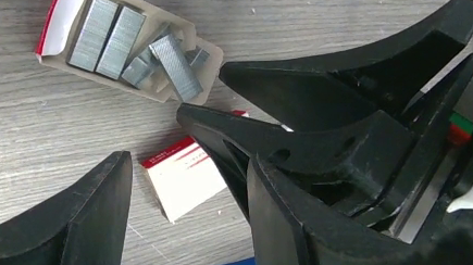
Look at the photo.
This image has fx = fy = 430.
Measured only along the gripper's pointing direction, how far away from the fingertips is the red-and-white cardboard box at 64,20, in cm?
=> 7.0
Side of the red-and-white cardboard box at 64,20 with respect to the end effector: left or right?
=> left
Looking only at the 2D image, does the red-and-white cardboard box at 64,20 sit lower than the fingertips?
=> no
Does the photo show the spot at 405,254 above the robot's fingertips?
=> no
